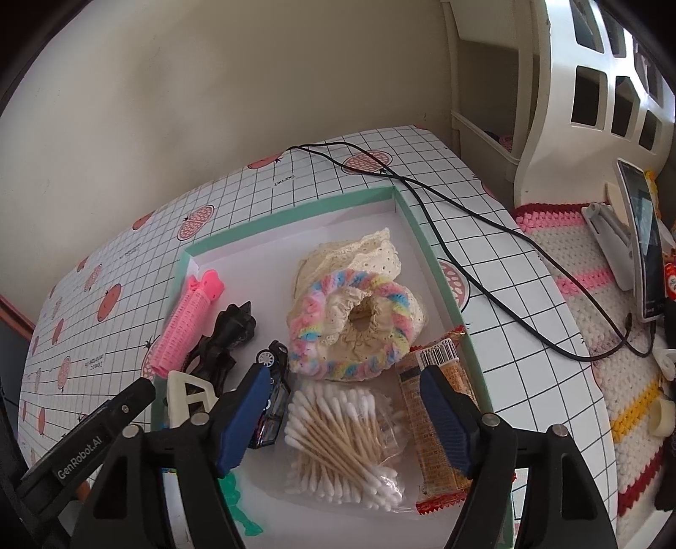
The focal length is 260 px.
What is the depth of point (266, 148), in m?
0.42
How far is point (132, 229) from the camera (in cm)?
39.3
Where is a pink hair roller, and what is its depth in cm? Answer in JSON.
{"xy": [177, 340], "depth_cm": 16.7}
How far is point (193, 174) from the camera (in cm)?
41.9
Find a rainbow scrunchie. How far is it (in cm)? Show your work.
Position in the image: (306, 327)
Edge pixels: (290, 324), (412, 325)
Span in pixels = √((412 - 290)² + (325 - 324)²) = 122 px
Real span ≈ 5.9 cm
Distance = focal length · real span / span in pixels = 260 · 5.9 / 122 = 12.6 cm
